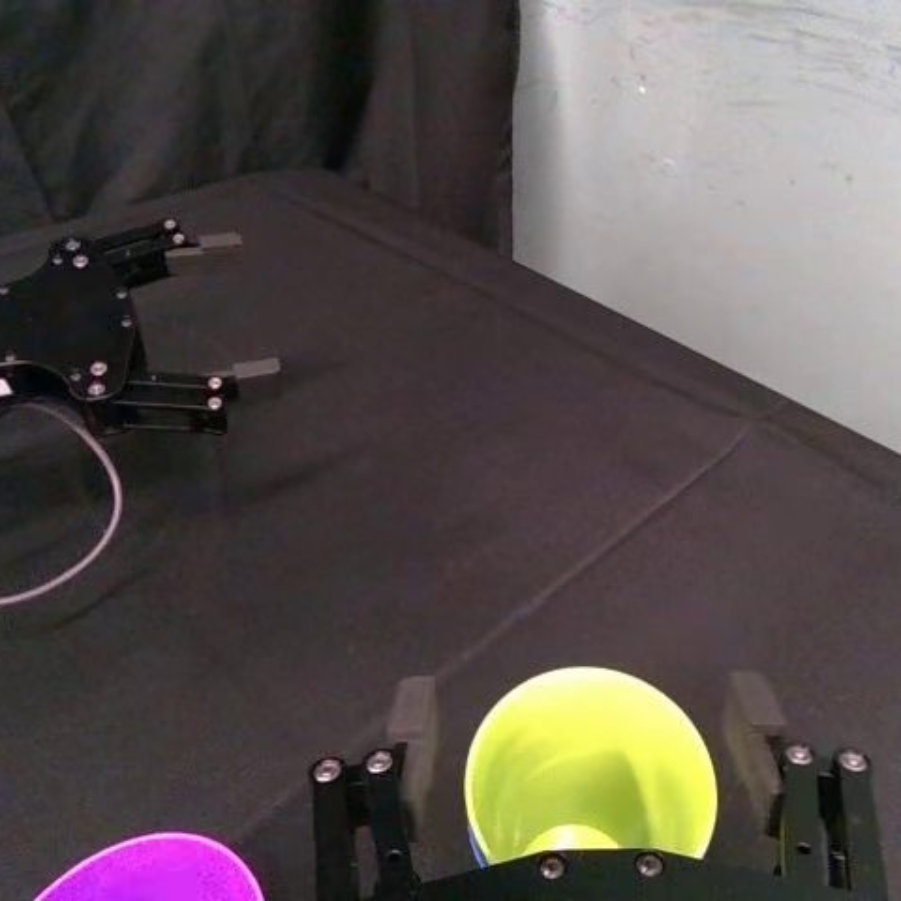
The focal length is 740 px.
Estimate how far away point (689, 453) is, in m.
0.43
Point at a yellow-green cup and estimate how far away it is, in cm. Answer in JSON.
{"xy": [584, 761], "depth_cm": 22.5}
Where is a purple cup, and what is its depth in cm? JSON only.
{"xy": [166, 864], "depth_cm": 19.0}
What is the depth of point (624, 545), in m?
0.38
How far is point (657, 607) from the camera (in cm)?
34.6
